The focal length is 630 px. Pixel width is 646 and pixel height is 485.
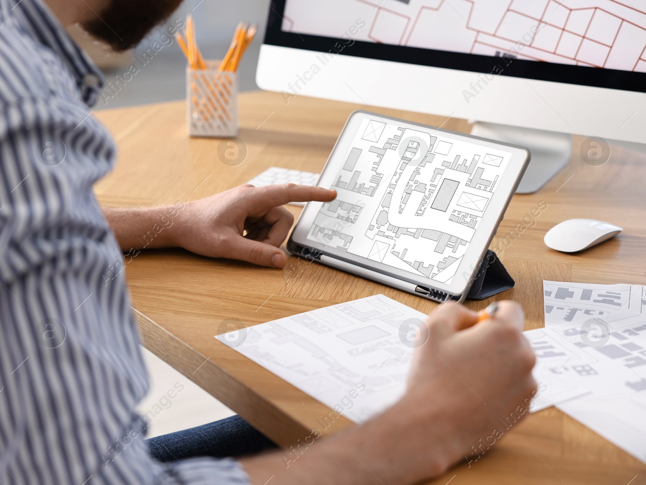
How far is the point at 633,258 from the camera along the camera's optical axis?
870 millimetres

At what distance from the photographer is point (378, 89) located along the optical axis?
1.10 metres

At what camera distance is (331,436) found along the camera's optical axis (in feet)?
1.57

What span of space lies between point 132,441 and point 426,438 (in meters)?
0.21

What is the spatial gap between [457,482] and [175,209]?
55 centimetres

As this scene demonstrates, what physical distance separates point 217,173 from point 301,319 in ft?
1.71

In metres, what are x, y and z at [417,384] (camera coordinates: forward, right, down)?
(0.49, 0.07, 0.11)

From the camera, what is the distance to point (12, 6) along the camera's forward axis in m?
0.44

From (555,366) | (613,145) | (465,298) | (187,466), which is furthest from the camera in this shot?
(613,145)

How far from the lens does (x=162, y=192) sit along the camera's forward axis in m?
1.04

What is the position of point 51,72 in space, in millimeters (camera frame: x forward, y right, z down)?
(404, -176, -110)

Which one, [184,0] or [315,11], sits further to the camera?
[315,11]

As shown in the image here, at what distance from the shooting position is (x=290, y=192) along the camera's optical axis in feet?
2.69

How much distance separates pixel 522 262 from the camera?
844 millimetres

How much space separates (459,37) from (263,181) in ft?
1.32

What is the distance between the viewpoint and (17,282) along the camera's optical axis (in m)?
0.37

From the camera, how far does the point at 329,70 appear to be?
1.13 meters

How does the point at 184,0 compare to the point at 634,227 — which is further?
the point at 634,227

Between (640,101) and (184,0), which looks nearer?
(184,0)

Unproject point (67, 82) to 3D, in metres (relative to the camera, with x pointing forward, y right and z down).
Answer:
(0.43, -0.17, -0.11)

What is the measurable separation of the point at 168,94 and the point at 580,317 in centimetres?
422

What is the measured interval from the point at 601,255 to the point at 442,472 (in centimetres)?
53

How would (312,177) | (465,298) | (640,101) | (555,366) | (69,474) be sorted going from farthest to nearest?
1. (312,177)
2. (640,101)
3. (465,298)
4. (555,366)
5. (69,474)
